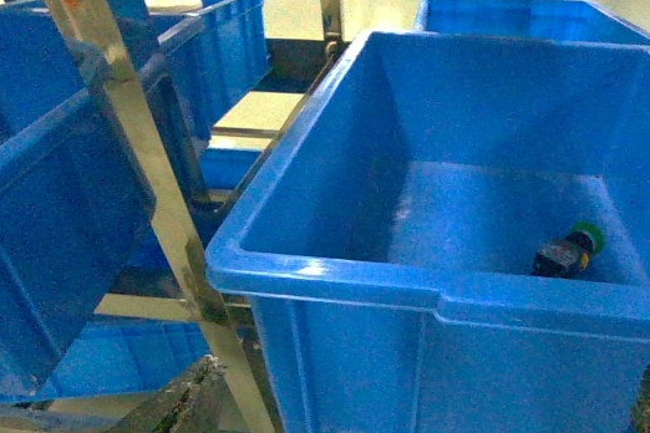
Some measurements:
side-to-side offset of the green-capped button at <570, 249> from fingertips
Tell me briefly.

Probably 0.172 m to the right.

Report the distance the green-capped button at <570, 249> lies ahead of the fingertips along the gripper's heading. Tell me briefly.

About 0.356 m.

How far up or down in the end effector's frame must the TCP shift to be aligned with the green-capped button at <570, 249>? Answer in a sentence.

The gripper should go 0.162 m down.

